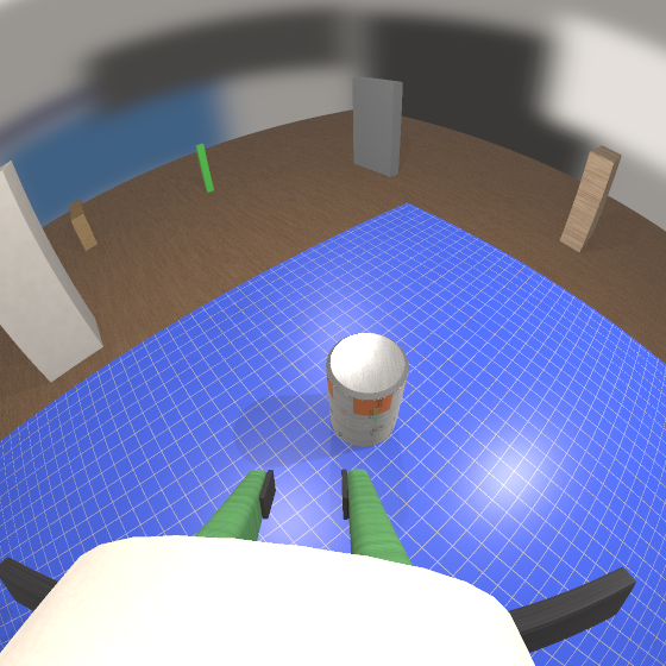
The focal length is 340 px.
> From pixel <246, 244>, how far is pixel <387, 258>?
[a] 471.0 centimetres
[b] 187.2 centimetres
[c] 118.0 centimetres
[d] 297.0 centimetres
[b] 187.2 centimetres
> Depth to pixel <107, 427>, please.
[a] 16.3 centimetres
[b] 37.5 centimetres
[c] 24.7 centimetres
[b] 37.5 centimetres
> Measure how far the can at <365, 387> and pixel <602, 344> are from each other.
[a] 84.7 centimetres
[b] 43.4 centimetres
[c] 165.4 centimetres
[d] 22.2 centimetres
[b] 43.4 centimetres
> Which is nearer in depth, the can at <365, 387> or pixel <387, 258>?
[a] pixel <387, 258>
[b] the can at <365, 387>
[b] the can at <365, 387>
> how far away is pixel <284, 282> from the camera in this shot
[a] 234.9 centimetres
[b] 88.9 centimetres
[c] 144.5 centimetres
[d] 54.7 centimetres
[d] 54.7 centimetres
